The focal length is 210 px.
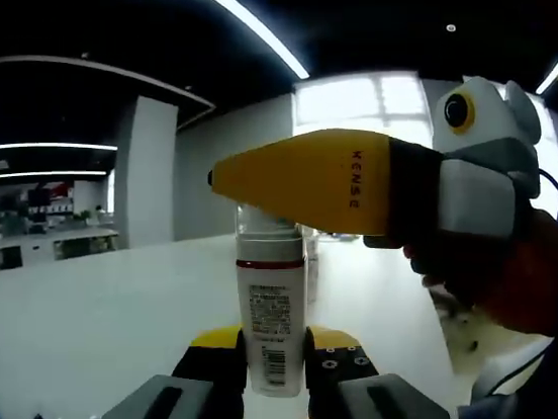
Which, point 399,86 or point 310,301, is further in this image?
point 399,86

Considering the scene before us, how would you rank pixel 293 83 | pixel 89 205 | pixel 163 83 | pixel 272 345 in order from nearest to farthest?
pixel 272 345
pixel 163 83
pixel 293 83
pixel 89 205

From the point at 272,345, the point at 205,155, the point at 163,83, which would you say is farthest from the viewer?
the point at 205,155

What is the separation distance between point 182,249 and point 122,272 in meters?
0.409

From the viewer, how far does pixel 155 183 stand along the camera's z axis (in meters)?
2.509

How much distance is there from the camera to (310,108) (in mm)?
2527

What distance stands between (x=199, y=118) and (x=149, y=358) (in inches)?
154.18

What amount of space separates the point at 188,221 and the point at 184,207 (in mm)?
254

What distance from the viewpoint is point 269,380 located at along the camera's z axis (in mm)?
84

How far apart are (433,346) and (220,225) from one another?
10.170ft

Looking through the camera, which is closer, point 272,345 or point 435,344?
point 272,345

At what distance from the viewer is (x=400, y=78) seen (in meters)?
1.988

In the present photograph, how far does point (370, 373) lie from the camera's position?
5.6 cm

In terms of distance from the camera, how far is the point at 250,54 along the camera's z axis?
7.071ft

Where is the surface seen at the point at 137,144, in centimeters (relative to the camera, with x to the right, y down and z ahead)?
(-180.5, -89.3, 225.0)

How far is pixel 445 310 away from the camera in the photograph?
1178mm

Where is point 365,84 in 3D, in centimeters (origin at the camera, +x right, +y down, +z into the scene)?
(108.4, -158.8, 220.4)

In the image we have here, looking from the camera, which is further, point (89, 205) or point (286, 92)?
point (89, 205)

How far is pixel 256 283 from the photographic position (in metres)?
0.085

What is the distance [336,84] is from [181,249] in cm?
261.4

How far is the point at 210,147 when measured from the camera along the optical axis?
3.237 meters

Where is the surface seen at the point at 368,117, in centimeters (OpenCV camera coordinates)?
(105.2, -109.6, 221.2)

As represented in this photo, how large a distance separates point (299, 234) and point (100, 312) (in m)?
0.403
